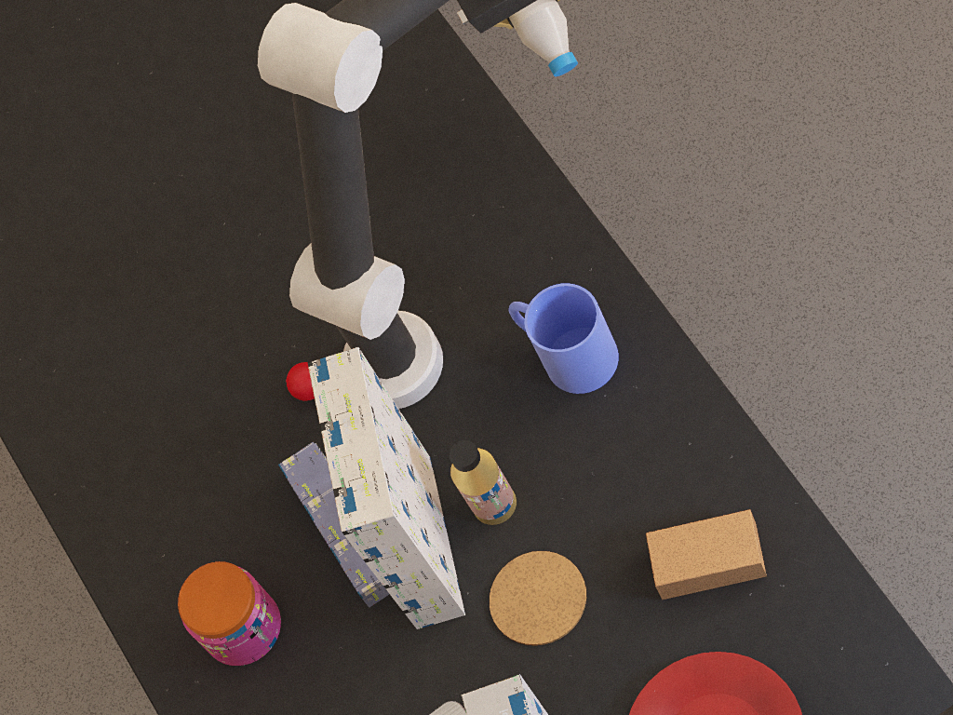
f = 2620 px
What is the true 3D distance from the spot at column 535, row 235 to the bottle located at column 481, row 483?
Options: 110 cm | 36 cm | 63 cm
36 cm
Looking at this photo, would you say the spot at column 859, row 549 is nearer to the camera than the bottle located at column 481, row 483?
Options: No | Yes
No
How far away does the coaster located at column 537, row 598 sit from the point where this was shot?
Options: 275 cm | 576 cm
275 cm
What's the range from the camera to the box located at column 705, row 554?
Options: 269 cm | 127 cm | 28 cm | 60 cm
269 cm
Depth of the spot at column 535, row 235 from the viewer?
Options: 452 cm | 295 cm
295 cm
